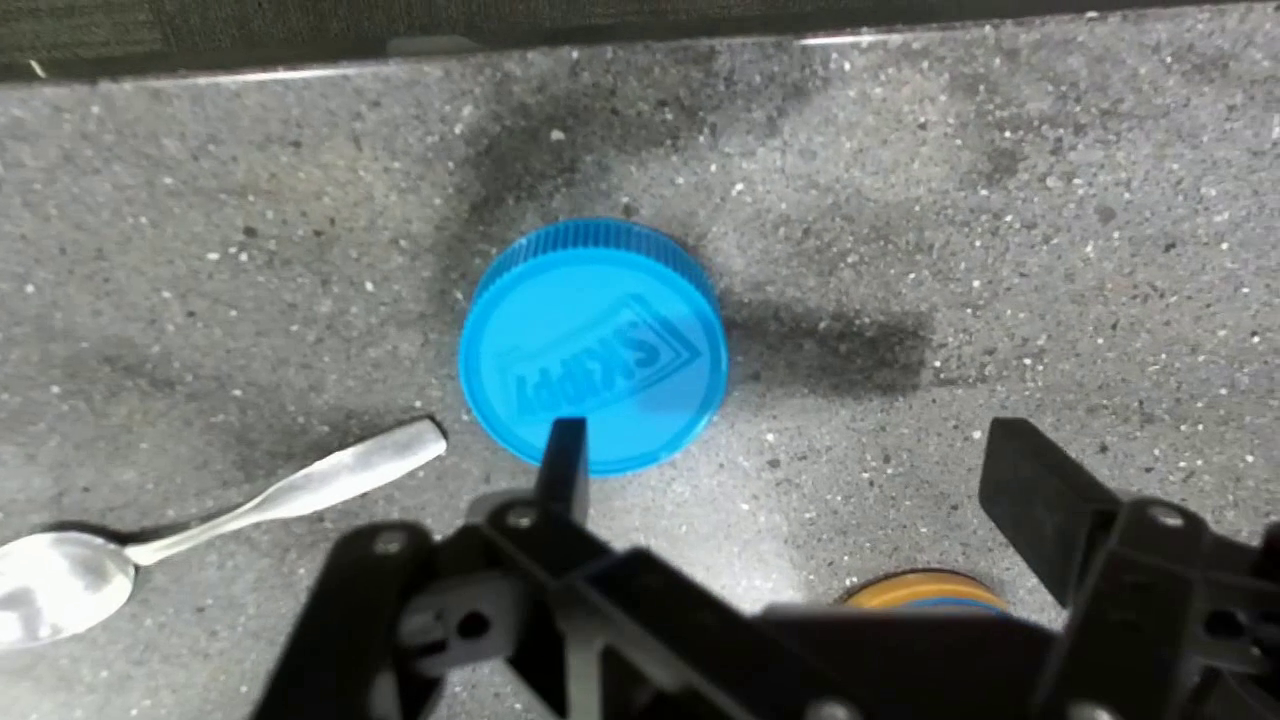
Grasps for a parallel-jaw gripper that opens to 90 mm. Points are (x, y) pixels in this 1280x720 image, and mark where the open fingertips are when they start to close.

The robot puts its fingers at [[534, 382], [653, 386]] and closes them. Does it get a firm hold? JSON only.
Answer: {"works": false, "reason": "too_narrow"}

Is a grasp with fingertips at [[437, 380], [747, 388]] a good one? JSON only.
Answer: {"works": true}

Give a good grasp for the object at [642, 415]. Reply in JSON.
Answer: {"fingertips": [[431, 334], [754, 345]]}

